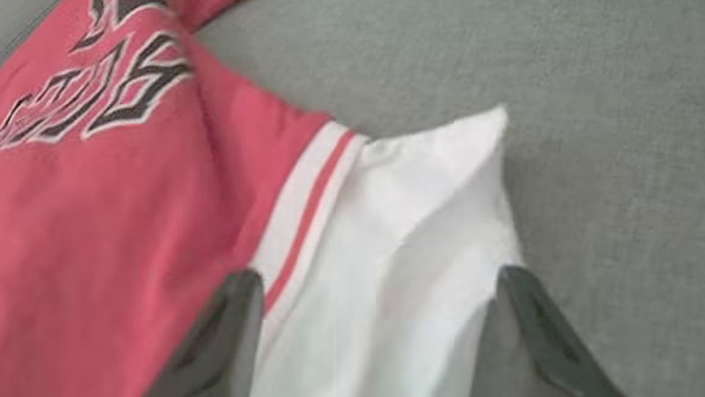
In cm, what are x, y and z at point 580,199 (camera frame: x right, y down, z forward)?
(6.4, 0.0, 16.6)

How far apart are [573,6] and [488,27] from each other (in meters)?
0.03

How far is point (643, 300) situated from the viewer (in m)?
0.14

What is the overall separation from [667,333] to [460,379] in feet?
0.17

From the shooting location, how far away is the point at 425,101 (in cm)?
21.2

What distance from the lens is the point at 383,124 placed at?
0.690ft

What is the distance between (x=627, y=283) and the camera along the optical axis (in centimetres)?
14.6

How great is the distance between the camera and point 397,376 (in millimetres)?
127

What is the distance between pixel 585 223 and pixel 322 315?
0.251ft

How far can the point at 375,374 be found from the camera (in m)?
0.13

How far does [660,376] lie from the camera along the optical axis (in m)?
0.13

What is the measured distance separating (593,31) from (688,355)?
12.3cm

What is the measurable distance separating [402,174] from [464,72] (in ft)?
0.24

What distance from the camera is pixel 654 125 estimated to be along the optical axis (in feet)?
0.57

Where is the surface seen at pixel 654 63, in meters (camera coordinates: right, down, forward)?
(0.098, -0.044, 0.192)

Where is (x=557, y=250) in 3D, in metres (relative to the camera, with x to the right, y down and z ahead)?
(0.055, 0.014, 0.158)

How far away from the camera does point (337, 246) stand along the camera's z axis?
14.8cm
